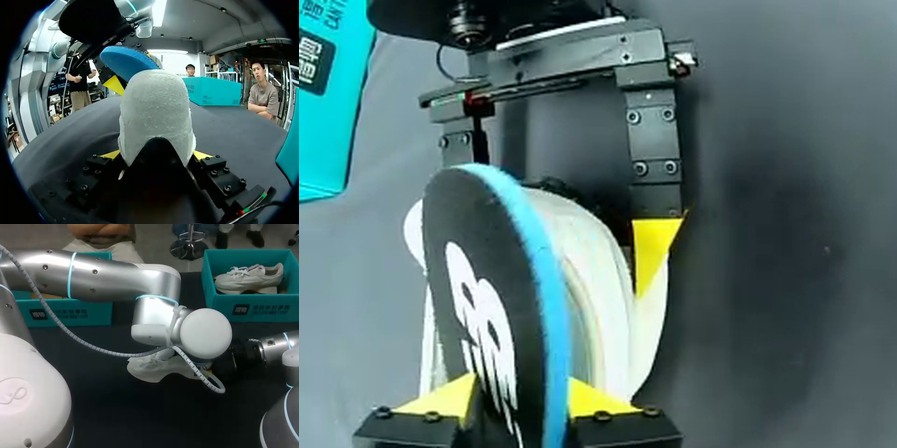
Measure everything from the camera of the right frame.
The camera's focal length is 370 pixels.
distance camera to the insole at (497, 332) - 9.5 cm.
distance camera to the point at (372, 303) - 24.8 cm.
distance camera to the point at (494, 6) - 10.5 cm.
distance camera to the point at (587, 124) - 21.1 cm.
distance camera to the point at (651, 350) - 17.1 cm.
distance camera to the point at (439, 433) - 7.3 cm.
